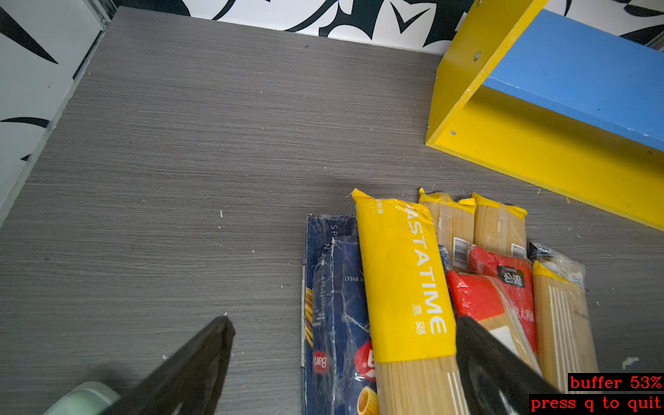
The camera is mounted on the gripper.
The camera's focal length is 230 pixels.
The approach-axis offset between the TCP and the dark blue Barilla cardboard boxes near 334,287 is 3.8 inches.
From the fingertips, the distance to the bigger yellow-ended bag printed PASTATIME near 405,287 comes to 5.3 inches.
